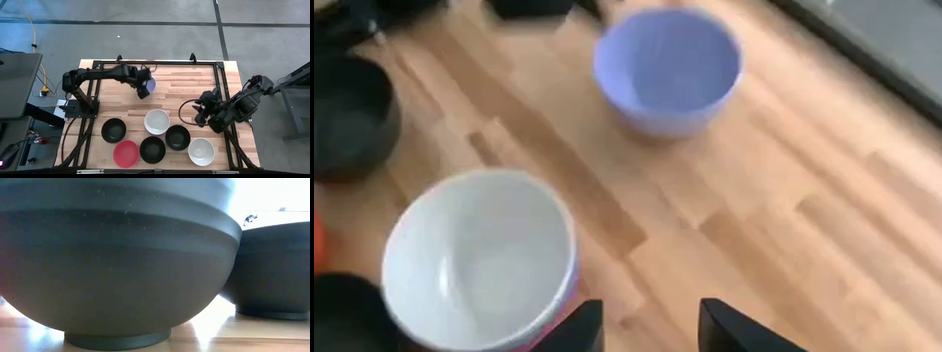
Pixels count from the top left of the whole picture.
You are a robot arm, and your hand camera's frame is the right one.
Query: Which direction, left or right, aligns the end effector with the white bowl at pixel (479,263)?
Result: left
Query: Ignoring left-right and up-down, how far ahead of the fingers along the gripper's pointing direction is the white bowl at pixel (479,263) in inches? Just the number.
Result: 12.7
